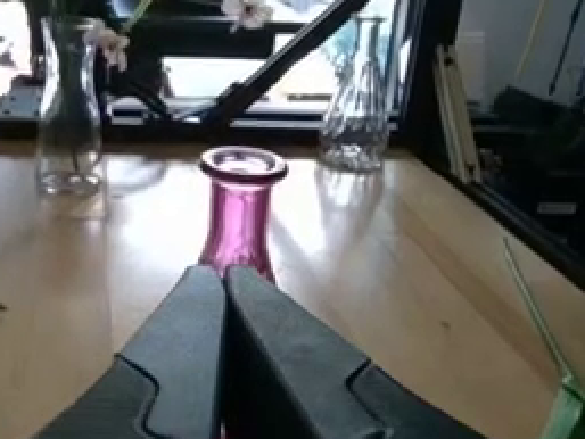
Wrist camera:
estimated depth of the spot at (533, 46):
3.77 m
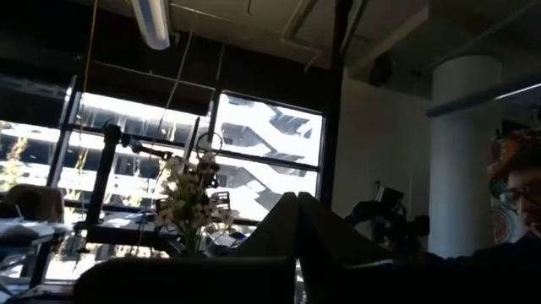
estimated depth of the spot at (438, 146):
3.20 m
